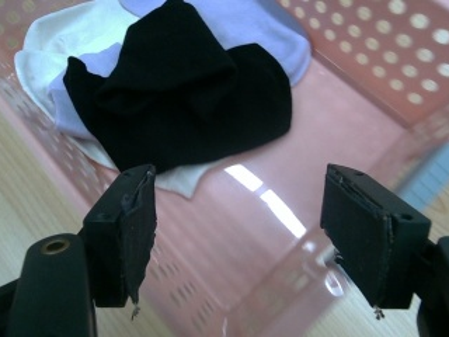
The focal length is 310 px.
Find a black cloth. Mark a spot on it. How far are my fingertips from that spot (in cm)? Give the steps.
Where the fingertips would meet: at (236, 186), depth ≈ 11.2 cm
Black cloth: at (187, 96), depth ≈ 20.2 cm
Ahead = object depth - fingertip depth = 20.2 - 11.2 = 9.0 cm
Right of the fingertips ≈ -2.6 cm
Down from the fingertips ≈ -5.4 cm
Straight-line distance = sqrt(ahead^2 + right^2 + down^2) = sqrt(9.0^2 + (-2.6)^2 + (-5.4)^2) = 10.8 cm
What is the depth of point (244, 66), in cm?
22.5
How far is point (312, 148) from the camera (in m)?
0.224
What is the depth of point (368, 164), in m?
0.217
